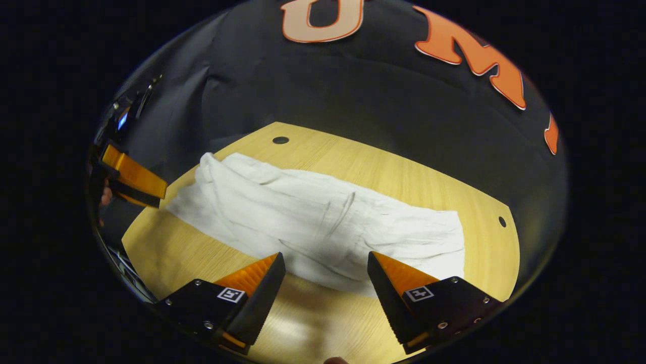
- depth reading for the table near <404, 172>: 46 cm
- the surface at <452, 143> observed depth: 36 cm
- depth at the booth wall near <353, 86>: 37 cm
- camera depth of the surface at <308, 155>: 49 cm
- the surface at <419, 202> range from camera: 37 cm
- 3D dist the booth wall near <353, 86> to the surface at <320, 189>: 34 cm
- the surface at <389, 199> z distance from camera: 34 cm
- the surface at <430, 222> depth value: 28 cm
